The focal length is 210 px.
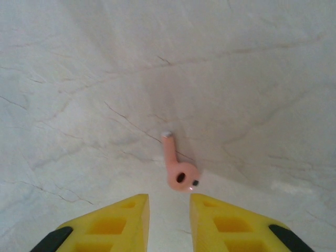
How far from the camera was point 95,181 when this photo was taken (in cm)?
14.2

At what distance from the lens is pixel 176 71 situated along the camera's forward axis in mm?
100

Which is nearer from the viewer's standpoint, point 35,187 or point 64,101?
point 64,101

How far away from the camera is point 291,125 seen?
0.289ft

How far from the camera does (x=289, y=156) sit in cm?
9.2

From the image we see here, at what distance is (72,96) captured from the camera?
0.13 metres

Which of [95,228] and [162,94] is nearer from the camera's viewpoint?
[95,228]

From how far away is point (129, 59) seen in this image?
107 millimetres

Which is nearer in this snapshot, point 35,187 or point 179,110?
point 179,110

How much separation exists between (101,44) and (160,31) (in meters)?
0.04

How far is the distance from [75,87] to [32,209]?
0.13 m

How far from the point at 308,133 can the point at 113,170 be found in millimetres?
108

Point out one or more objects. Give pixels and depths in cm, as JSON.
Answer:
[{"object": "loose earbud", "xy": [178, 169], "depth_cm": 10.9}]

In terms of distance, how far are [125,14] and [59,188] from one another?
0.439ft

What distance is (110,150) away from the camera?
0.13m

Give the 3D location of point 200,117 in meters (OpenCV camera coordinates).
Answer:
(0.017, -0.004, 0.102)

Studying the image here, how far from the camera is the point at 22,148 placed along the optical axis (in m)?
0.16

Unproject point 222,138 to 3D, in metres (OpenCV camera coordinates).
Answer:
(0.028, 0.006, 0.101)
